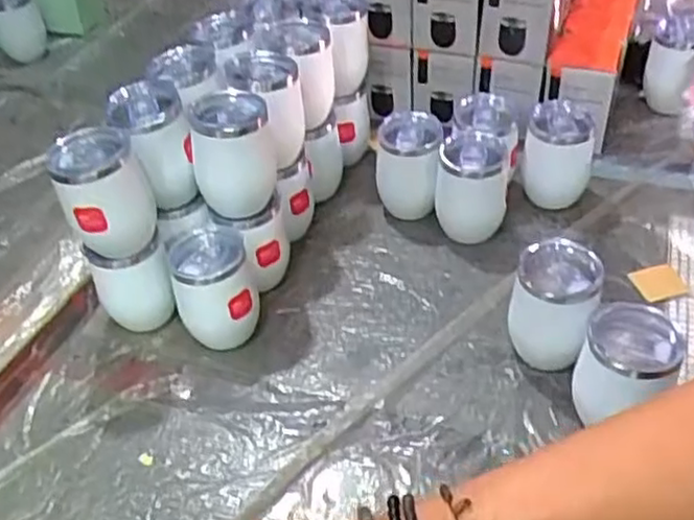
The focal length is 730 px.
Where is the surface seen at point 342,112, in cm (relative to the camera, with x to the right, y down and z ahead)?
(-0.6, -20.3, 100.0)

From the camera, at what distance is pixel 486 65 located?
1024mm

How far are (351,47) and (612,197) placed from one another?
397 mm

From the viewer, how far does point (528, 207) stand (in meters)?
0.950

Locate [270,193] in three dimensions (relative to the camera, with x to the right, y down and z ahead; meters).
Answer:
(-0.087, -0.075, 0.828)

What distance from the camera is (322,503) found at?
671 mm

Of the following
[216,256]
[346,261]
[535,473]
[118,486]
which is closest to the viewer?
[535,473]

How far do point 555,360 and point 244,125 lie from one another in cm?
39.4

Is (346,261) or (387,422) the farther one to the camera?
(346,261)

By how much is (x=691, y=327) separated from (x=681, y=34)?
0.476 metres

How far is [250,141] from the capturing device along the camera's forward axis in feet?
2.425

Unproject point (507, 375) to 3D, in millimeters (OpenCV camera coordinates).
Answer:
(166, 120, 756)

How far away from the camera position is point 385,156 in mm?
895

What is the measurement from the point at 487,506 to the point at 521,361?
361mm

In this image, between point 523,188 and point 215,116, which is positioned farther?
point 523,188

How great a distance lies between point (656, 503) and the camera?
0.391 metres

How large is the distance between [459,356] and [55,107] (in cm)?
90.0

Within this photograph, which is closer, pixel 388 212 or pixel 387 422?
pixel 387 422

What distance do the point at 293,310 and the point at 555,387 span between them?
12.04 inches

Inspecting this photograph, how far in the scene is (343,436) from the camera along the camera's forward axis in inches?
27.95

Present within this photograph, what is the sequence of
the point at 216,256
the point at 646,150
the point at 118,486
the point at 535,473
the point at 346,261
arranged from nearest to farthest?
the point at 535,473, the point at 118,486, the point at 216,256, the point at 346,261, the point at 646,150

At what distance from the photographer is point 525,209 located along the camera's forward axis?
37.22 inches

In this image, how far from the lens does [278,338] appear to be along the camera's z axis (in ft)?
2.676
